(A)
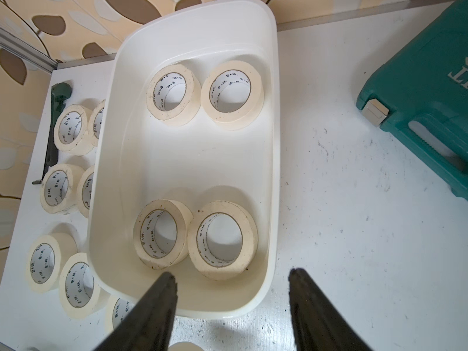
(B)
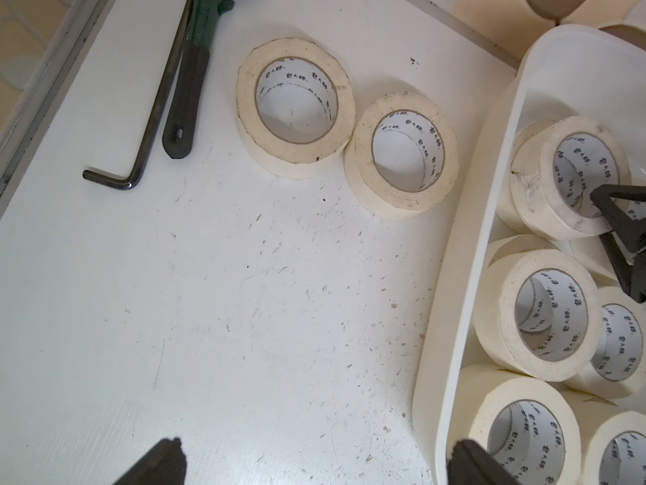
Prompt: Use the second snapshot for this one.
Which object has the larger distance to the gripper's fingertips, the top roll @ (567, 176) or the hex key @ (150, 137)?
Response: top roll

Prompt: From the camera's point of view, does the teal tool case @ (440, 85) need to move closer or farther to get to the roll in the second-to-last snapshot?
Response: farther

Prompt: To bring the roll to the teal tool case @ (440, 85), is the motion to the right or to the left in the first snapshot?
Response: right

